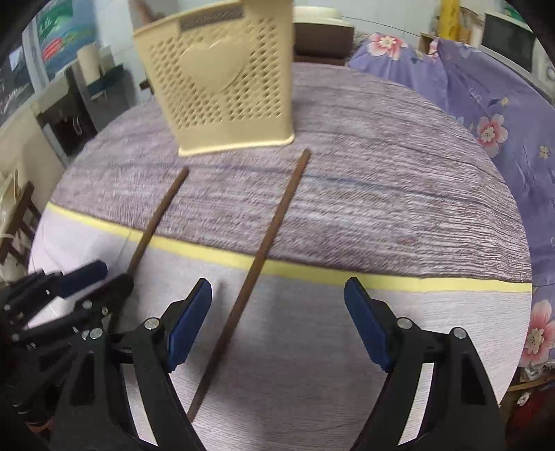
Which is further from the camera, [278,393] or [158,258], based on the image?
[158,258]

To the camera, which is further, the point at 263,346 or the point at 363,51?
the point at 363,51

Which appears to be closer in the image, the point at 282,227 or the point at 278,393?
the point at 278,393

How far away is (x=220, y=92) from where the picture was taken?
162 mm

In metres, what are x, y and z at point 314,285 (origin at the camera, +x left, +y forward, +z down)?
(-0.024, 0.132, 0.040)

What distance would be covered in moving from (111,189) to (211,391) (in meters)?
0.246

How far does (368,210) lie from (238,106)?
0.492ft

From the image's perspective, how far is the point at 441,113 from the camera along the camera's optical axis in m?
0.274

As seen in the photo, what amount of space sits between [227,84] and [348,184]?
140mm

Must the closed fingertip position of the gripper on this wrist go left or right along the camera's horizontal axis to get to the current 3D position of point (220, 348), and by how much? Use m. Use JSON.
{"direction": "left", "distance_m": 0.036}

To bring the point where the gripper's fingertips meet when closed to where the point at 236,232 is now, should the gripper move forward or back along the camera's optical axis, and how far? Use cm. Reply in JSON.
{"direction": "forward", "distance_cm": 3.0}

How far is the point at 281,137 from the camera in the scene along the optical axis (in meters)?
0.213

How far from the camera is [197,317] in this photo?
0.090 meters

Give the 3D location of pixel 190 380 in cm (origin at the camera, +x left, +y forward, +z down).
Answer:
(5.5, 9.8, 9.7)

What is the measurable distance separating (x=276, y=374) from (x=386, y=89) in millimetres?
472

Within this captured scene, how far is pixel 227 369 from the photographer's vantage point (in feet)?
0.336

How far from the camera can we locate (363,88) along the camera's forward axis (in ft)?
1.048

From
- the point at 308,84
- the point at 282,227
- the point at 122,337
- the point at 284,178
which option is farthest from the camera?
the point at 308,84

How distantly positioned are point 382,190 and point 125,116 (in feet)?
1.697

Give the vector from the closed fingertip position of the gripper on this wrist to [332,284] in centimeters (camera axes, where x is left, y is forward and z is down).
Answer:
(-3.5, 0.3, 0.3)

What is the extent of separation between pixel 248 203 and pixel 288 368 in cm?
12.7

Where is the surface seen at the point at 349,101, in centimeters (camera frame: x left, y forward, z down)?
(-11.2, 28.2, -19.3)

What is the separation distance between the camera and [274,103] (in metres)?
0.178

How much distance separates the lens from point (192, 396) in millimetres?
91

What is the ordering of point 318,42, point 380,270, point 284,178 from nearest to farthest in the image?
point 380,270
point 284,178
point 318,42

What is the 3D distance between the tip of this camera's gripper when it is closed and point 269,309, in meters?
0.018

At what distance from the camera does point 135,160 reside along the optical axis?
9.06 inches
